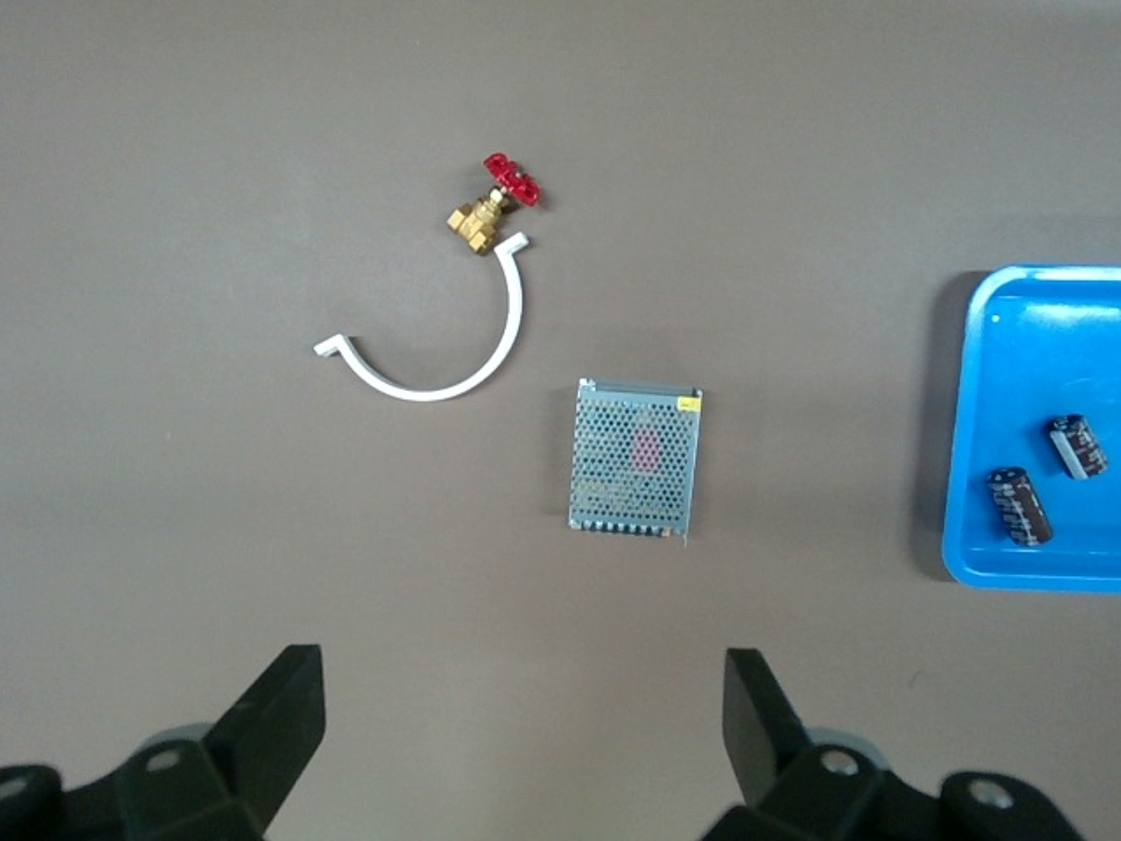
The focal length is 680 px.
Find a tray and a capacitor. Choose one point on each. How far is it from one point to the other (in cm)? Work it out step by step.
Tray: at (1041, 354), depth ≈ 55.7 cm
Capacitor: at (1009, 486), depth ≈ 54.9 cm
Offset in the image plane ≈ 11.3 cm
Depth offset = 55.7 - 54.9 = 0.8 cm
Straight-line distance = sqrt(offset in the image plane^2 + depth offset^2) = sqrt(11.3^2 + 0.8^2) = 11.3 cm
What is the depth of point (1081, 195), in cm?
54.0
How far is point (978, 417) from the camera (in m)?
0.57
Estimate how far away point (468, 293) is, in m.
0.57
